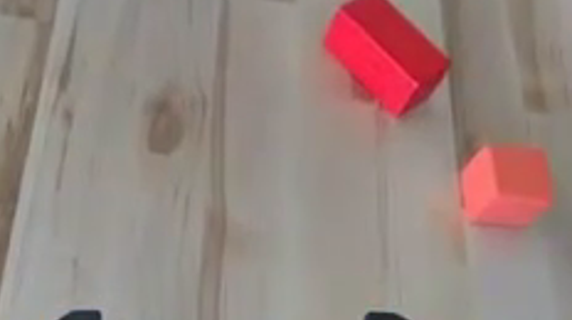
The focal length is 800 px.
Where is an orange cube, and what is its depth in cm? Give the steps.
Position in the image: (504, 183)
Edge pixels: (506, 146), (506, 225)
Span in pixels = 225 - 146 = 79 px
Actual span ≈ 4.0 cm
Depth = focal length × actual span / span in pixels = 800 × 4.0 / 79 = 40.5 cm
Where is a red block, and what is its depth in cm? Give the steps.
Position in the image: (378, 45)
Edge pixels: (342, 7), (427, 93)
Span in pixels = √((427 - 342)² + (93 - 7)²) = 121 px
Actual span ≈ 6.4 cm
Depth = focal length × actual span / span in pixels = 800 × 6.4 / 121 = 42.3 cm
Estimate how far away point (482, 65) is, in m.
0.458
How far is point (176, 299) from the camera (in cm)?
36.5
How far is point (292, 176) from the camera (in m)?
0.404
